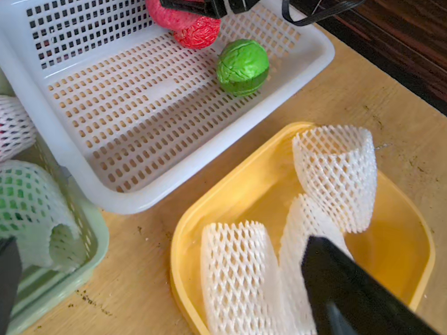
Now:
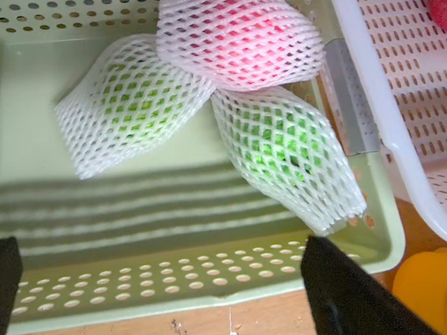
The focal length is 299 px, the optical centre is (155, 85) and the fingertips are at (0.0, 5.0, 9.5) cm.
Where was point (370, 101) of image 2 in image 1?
[49, 148]
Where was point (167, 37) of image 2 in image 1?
out of view
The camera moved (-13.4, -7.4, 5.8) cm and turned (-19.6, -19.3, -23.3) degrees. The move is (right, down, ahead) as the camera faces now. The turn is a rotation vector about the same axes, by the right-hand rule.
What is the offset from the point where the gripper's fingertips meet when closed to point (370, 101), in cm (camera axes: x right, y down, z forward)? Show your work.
Match in image 1: (49, 148)
Lens distortion: small
With the camera's turn undone = (49, 148) rotated by (19.6, 19.3, 23.3) degrees = (157, 21)
Shift in x = 157 - 370 = -213 px
Pixels from centre = 157 - 155 = 2 px
Depth = (focal length · move right - pixels from centre · move ahead) / shift = (299 · (-13.4) - 2 · 5.8) / (-213) = (-4006.6 - 11.6) / (-213) = -4018.2 / (-213) = 18.9 cm
Right of the camera = (x - centre x) · depth / focal length = (370 - 155) · 18.9 / 299 = 13.6 cm
Down from the camera = (y - centre y) · depth / focal length = (101 - 85) · 18.9 / 299 = 1.0 cm
From the fingertips = (right, down, depth) - fingertips = (13.6, 1.0, 18.9) - (0.0, 5.0, 9.5) = (13.6, -4.0, 9.4) cm
Between the fingers? no
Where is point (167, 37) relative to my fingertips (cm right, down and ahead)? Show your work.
Match in image 1: out of view, so can't triangulate
Depth by eye ≈ 21.2 cm
Right of the camera ≈ 0.9 cm
Down from the camera ≈ -3.1 cm
From the fingertips = (right, down, depth) - fingertips = (0.9, -3.1, 21.2) - (0.0, 5.0, 9.5) = (0.9, -8.1, 11.7) cm
Between the fingers? no
